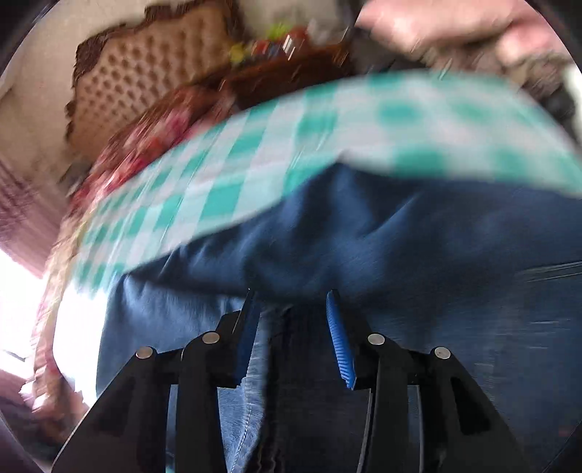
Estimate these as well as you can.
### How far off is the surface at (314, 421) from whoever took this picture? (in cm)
From the lens, the surface at (314, 421) is about 10.5 centimeters away.

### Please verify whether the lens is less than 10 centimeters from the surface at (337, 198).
no

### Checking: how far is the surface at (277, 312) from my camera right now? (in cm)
The depth of the surface at (277, 312) is 15.2 centimeters.

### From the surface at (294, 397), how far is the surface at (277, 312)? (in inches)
Straight-line distance, the surface at (294, 397) to the surface at (277, 312): 2.4 inches.

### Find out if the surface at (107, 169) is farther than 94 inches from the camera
no

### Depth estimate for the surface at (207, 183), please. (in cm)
From where the picture was taken, the surface at (207, 183) is about 31.3 centimeters away.

